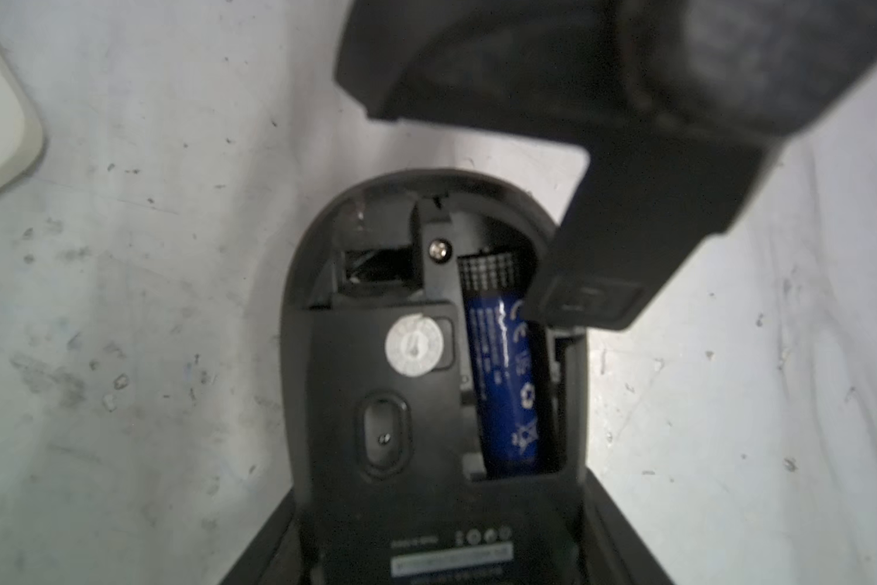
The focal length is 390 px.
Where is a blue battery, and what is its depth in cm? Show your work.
Pixel: (498, 330)
Opposite edges: (472, 368), (532, 360)
Size in the image = √((532 − 472)² + (368 − 360)²) = 61 px
Actual size ≈ 1.0 cm
Distance = focal length × actual size / size in the image = 390 × 1.0 / 61 = 6.4 cm
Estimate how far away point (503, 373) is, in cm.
6.6
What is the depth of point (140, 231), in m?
0.10
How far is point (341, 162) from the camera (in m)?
0.10
